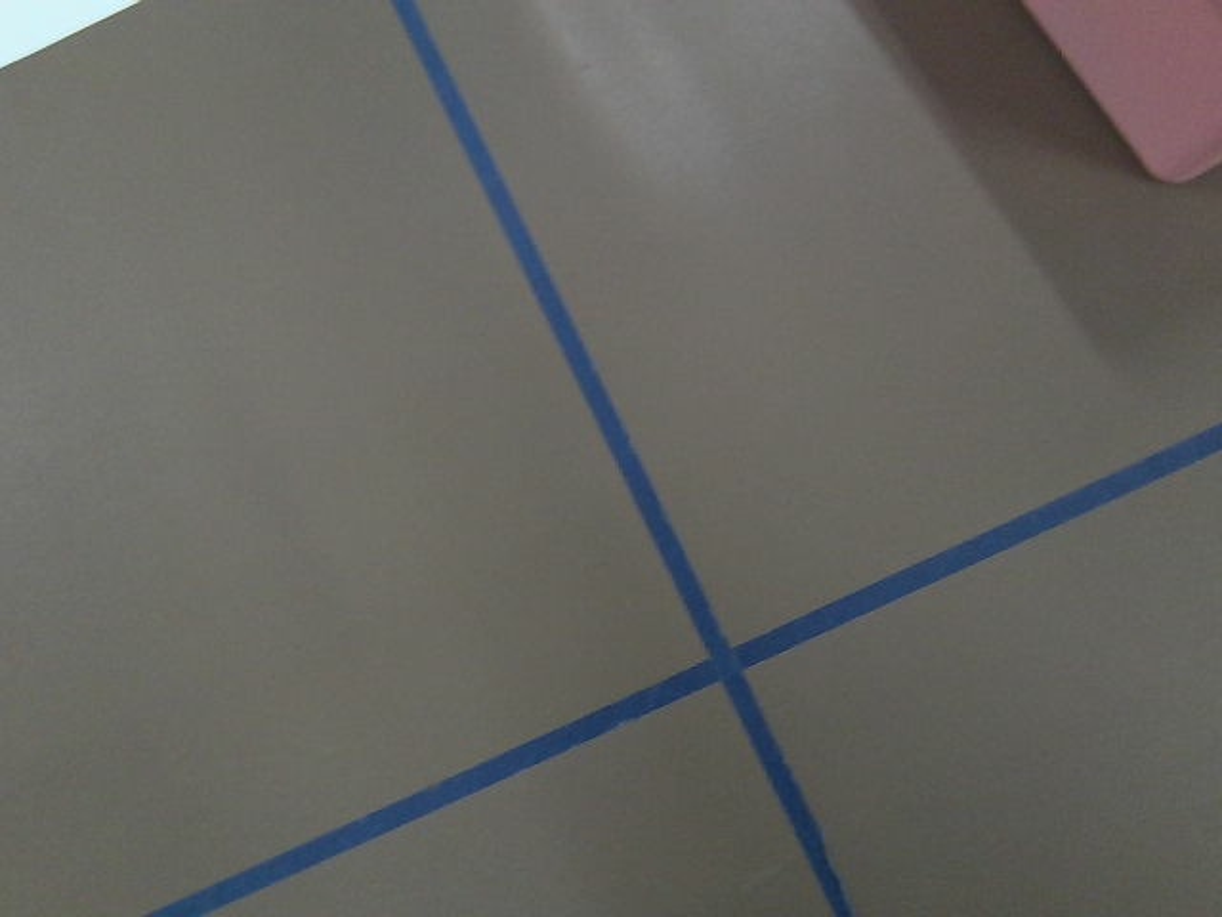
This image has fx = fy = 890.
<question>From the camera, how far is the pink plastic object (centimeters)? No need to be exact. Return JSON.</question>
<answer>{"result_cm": 34}</answer>
